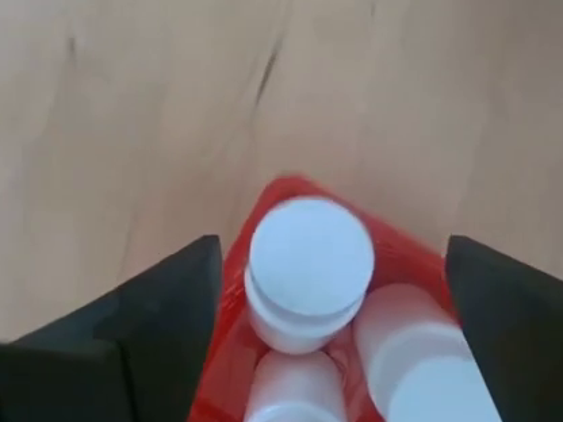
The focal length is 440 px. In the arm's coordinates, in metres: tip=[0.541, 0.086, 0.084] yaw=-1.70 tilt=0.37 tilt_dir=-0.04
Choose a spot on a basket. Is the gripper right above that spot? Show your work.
Basket: pixel (233, 272)
Where the gripper would land: (328, 263)
Offset right in the picture ≈ -0.038 m
Offset up in the picture ≈ -0.015 m
Picture right, in the arm's axes = (cos(yaw), sin(yaw)) = (cos(-1.70), sin(-1.70)) = (-0.129, -0.992)
Picture up, in the arm's axes = (-sin(yaw), cos(yaw)) = (0.992, -0.129)
Move = offset right × picture right + offset up × picture up = -0.038 × (-0.129, -0.992) + (-0.015) × (0.992, -0.129) = (-0.010, 0.040) m
Goal = tip + move = (0.541, 0.086) + (-0.010, 0.040) = (0.531, 0.126) m
Distance to move = √((-0.010)² + 0.040²) = 0.041 m
Lined up (within 0.02 m)? 0.041 ≥ 0.02, so no
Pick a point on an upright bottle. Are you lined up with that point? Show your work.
Upright bottle: pixel (306, 272)
Where the gripper would land: (328, 263)
Offset right in the picture ≈ -0.006 m
Offset up in the picture ≈ -0.002 m
Picture right, in the arm's axes = (cos(yaw), sin(yaw)) = (cos(-1.70), sin(-1.70)) = (-0.129, -0.992)
Picture up, in the arm's axes = (-sin(yaw), cos(yaw)) = (0.992, -0.129)
Move = offset right × picture right + offset up × picture up = -0.006 × (-0.129, -0.992) + (-0.002) × (0.992, -0.129) = (-0.001, 0.006) m
Goal = tip + move = (0.541, 0.086) + (-0.001, 0.006) = (0.540, 0.092) m
Distance to move = √((-0.001)² + 0.006²) = 0.006 m
Lined up (within 0.02 m)? 0.006 < 0.02, so yes
